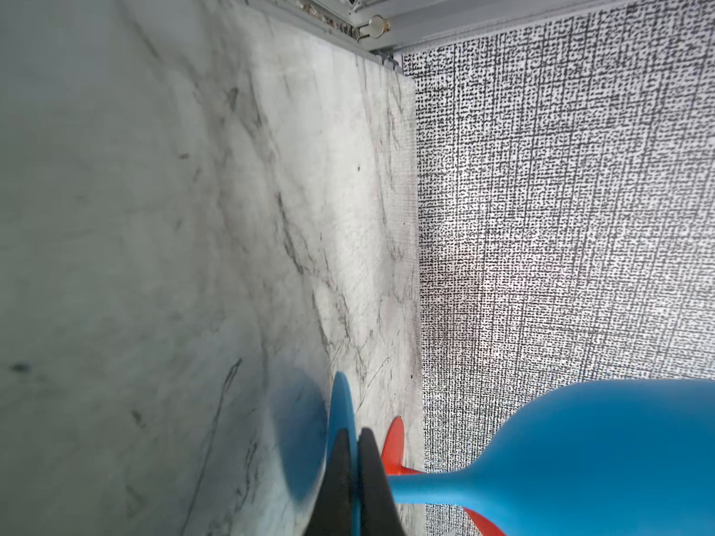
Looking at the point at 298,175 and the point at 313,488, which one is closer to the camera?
the point at 298,175

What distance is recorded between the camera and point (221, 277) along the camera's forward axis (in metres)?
0.078

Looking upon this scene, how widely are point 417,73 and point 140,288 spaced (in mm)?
304

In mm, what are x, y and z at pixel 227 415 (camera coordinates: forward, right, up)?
(82, -37, -39)

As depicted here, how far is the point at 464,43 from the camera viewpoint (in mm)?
272

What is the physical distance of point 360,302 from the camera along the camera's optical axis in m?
0.171

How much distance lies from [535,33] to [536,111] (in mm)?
57

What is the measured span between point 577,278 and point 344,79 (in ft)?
1.012

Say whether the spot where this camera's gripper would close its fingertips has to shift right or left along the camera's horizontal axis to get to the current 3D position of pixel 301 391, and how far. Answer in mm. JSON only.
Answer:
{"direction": "left", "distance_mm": 19}

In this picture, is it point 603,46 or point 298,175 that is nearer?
point 298,175

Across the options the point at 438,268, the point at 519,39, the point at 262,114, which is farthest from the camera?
the point at 438,268

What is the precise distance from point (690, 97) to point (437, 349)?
307 millimetres

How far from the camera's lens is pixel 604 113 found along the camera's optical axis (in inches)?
10.48

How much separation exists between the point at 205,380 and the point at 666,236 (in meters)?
0.387

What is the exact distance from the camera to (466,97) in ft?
0.941

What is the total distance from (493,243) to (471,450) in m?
0.293

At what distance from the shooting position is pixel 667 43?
0.784ft

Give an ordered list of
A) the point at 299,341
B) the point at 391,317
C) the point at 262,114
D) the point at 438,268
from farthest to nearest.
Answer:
the point at 438,268 → the point at 391,317 → the point at 299,341 → the point at 262,114

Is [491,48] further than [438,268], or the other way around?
[438,268]

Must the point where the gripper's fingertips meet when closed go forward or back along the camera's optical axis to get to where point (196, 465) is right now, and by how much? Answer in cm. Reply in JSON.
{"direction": "back", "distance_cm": 2.1}

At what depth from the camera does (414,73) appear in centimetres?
28.7

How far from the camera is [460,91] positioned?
0.286 m

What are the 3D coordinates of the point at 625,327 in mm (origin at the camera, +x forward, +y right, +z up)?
(322, 280, -58)

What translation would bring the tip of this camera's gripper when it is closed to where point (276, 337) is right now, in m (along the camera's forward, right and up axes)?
(0.007, -0.024, 0.030)

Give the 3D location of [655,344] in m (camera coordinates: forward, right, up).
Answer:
(0.319, 0.308, -0.074)

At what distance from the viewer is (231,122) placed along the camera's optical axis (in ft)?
0.260

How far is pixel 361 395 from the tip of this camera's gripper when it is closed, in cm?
8.7
